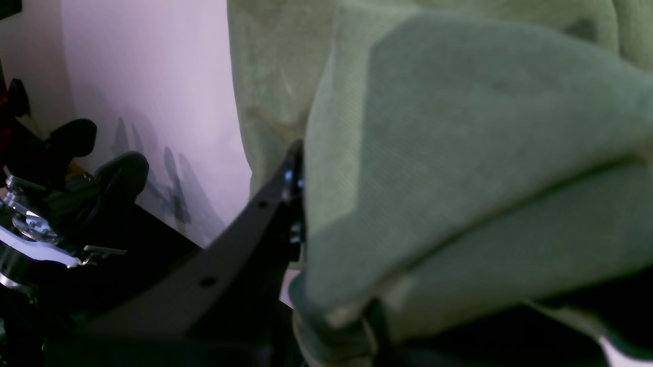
**What's the depth of point (x=205, y=78) in this frame? Tell me briefly.**
Point (x=205, y=78) lies at roughly 20.5 centimeters from the camera.

**What's the depth of point (x=135, y=178) in this frame? Tell me briefly.**
Point (x=135, y=178) lies at roughly 28.7 centimeters from the camera.

**What's the depth of point (x=203, y=117) in this frame? Tell me briefly.**
Point (x=203, y=117) lies at roughly 22.6 centimeters from the camera.

